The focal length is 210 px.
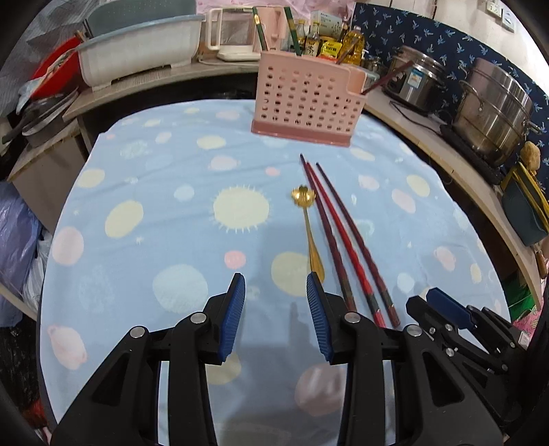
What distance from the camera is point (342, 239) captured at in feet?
0.714

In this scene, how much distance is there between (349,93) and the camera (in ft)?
0.908

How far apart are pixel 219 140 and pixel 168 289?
0.791 feet

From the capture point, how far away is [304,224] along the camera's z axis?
225mm

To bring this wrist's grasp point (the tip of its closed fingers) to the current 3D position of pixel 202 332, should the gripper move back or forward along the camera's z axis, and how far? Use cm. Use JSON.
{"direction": "back", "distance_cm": 6.0}

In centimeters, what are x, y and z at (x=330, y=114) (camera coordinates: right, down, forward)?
(9.2, -18.0, 31.0)

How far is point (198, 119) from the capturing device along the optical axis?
35.1 cm

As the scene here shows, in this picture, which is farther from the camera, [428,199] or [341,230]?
[428,199]

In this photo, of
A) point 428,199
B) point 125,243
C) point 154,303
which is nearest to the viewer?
point 154,303

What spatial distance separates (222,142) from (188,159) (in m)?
0.064

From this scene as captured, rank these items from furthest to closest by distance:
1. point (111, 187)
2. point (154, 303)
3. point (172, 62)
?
point (172, 62), point (111, 187), point (154, 303)

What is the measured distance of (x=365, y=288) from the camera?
0.181 meters

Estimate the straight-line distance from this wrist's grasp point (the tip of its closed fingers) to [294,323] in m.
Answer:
0.057

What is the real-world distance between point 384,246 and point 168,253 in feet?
0.754

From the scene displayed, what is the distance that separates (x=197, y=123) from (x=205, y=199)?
0.670ft

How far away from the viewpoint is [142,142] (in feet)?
0.942

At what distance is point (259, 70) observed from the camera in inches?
10.12

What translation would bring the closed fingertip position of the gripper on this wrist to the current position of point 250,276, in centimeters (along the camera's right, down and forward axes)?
(-2.1, 1.2, 4.9)

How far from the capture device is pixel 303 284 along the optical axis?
0.596 ft

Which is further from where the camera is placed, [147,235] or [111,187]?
[111,187]

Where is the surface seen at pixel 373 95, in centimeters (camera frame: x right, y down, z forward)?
(35.5, -45.9, 60.1)

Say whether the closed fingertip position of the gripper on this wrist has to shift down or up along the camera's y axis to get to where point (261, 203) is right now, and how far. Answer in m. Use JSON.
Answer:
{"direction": "up", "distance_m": 0.057}

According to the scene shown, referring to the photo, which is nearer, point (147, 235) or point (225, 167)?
point (147, 235)

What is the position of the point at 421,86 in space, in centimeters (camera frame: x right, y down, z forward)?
(55.9, -52.1, 53.0)

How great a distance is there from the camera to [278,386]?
0.123 meters

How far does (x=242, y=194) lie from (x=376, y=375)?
0.220 meters

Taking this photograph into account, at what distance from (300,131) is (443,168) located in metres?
0.371
